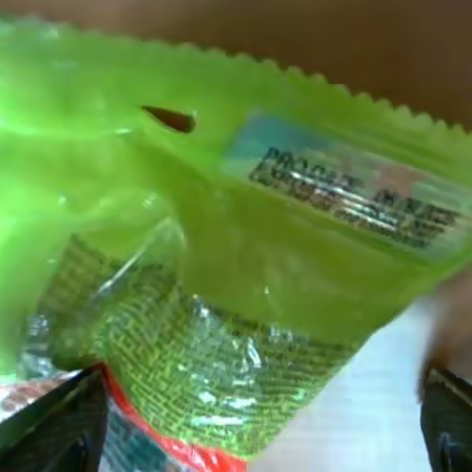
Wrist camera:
Which way, leftward or rightward in the camera's view, must the packet at [176, 262] be slid to knock into the small printed label at [353, 184]?
Rightward.
If the camera had to dodge the small printed label at [353, 184], which way should it dodge, left or right?
Left.
